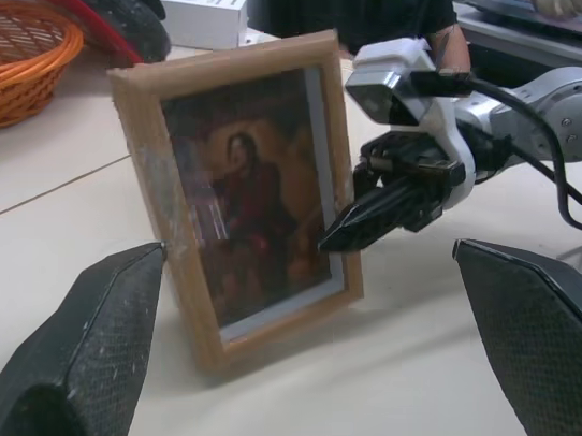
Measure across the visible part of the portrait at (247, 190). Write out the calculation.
Actual size ~ 15.9 cm
Opposite edges: (222, 52), (274, 337)
Apparent size = sqrt((274 - 222)**2 + (337 - 52)**2) = 290 px
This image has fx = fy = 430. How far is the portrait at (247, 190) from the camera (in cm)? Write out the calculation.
Distance = focal length * actual size / apparent size = 430 * 15.9 / 290 = 23.6 cm
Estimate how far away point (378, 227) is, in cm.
24.6
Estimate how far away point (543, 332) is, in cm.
7.0
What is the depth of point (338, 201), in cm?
24.9
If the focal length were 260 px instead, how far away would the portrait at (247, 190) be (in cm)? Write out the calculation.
Distance = focal length * actual size / apparent size = 260 * 15.9 / 290 = 14.3 cm
